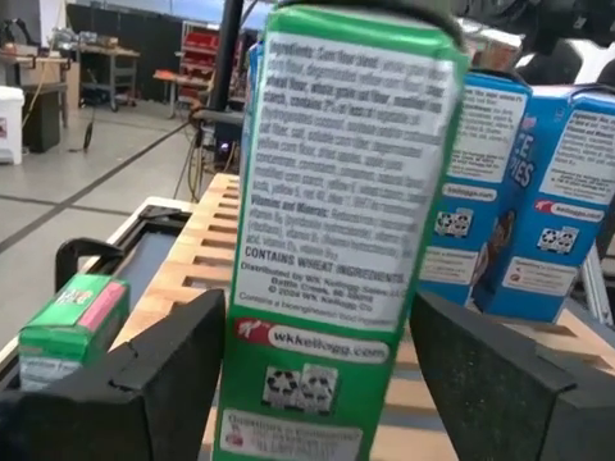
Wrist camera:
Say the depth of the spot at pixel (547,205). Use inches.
8.5 in.
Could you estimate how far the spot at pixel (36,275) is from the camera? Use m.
1.879 m.
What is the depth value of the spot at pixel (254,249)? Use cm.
9.0 cm.
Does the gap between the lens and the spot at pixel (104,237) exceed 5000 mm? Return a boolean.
False
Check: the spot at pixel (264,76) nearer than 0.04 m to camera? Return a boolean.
False
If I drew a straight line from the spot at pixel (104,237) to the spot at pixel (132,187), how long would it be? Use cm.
92.7 cm.
